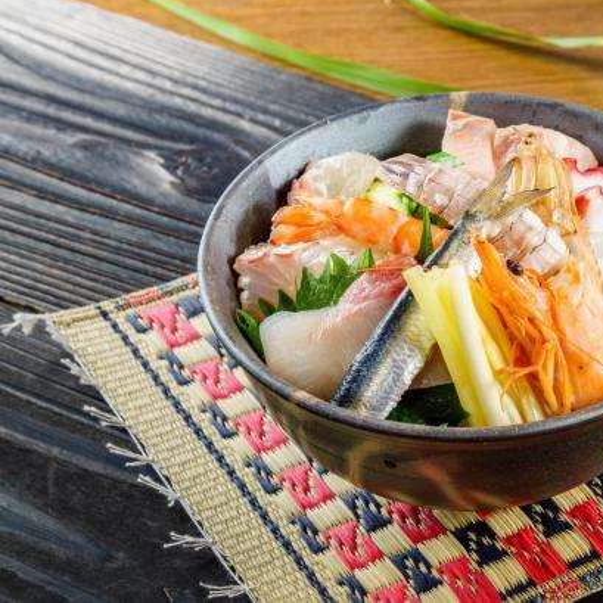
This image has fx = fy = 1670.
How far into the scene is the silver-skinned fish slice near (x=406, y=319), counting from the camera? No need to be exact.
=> Around 20 in.
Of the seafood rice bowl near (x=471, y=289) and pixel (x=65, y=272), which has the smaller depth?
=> The seafood rice bowl near (x=471, y=289).
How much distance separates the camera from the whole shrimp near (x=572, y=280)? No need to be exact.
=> Around 20 in.
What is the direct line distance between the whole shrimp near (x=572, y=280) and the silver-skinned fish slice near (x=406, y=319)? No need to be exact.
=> Around 2 in.
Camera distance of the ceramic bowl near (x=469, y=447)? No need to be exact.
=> Around 19 in.
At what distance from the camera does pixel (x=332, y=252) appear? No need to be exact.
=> Around 21 in.
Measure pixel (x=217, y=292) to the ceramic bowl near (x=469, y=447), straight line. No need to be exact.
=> Around 4 in.
